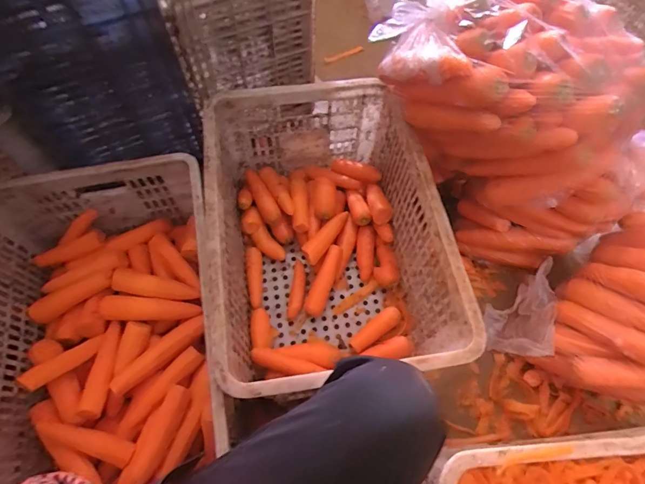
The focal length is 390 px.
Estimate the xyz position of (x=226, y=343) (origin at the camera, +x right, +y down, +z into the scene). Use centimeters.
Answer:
(-12.6, 13.3, 50.9)

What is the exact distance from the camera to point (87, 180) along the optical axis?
0.640m

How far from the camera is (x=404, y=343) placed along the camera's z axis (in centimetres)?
75.1

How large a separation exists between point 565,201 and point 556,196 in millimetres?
18

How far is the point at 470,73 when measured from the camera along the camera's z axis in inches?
19.79

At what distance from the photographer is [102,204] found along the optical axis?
675 mm

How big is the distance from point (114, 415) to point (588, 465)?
0.767 metres

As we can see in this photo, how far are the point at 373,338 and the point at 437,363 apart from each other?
0.254 meters

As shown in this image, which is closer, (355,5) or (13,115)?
(13,115)

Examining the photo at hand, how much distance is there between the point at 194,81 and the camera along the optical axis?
73.1cm

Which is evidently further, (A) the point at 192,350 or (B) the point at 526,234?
(B) the point at 526,234

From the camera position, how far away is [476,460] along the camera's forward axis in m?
0.458

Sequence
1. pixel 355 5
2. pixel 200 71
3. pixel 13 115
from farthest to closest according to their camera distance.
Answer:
pixel 355 5 > pixel 200 71 > pixel 13 115

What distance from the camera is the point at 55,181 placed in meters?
0.627

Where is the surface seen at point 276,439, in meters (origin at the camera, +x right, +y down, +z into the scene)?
(-0.041, 0.177, 0.349)

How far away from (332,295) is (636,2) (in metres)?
1.013

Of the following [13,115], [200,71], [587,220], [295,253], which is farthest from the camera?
[295,253]

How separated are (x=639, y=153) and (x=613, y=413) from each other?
478 mm

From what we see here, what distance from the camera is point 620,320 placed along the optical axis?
2.104 ft

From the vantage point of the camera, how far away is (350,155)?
877 mm

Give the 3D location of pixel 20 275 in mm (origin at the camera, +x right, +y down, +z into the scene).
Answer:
(-502, 55, 647)

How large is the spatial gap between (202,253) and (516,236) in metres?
0.576
